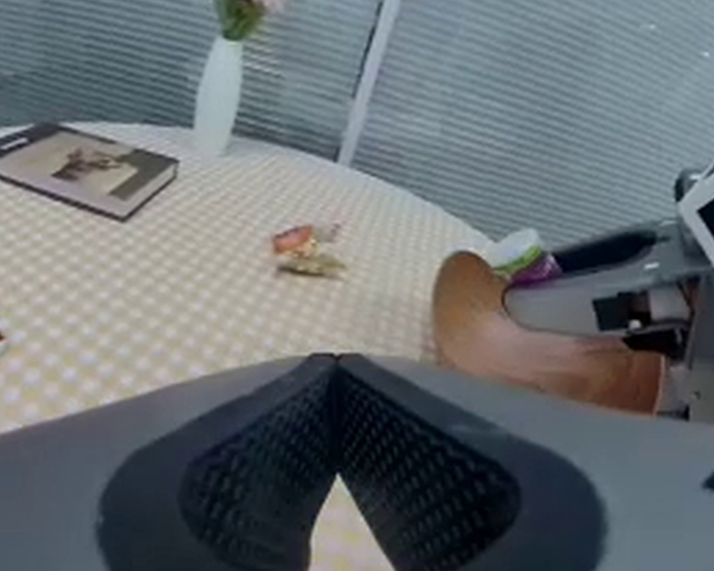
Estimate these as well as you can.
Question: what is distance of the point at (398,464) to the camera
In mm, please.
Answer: 92 millimetres

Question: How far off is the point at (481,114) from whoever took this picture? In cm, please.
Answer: 90.7 centimetres

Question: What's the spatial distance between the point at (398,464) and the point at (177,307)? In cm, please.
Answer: 34.3 centimetres

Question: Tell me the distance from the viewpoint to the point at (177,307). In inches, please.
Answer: 15.2 inches

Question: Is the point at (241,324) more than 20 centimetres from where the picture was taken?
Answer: yes

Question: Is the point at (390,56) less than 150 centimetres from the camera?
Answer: yes

